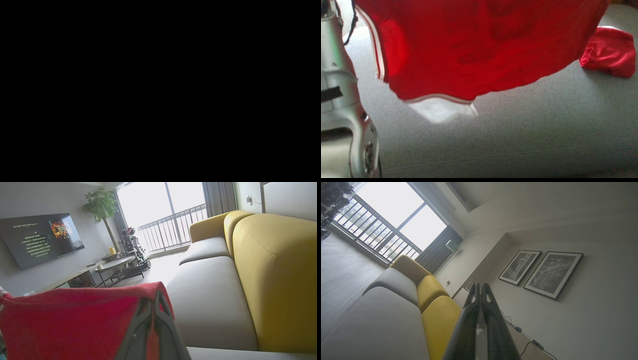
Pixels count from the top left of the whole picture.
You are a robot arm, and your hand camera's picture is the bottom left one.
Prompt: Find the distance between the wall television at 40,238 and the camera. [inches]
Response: 90.5 inches

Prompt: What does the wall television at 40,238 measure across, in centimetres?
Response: 74.3 centimetres

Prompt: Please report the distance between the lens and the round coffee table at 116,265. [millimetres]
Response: 2451 millimetres

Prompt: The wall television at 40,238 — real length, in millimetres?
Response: 1171 millimetres

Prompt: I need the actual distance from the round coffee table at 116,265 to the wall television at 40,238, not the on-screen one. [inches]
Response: 50.4 inches

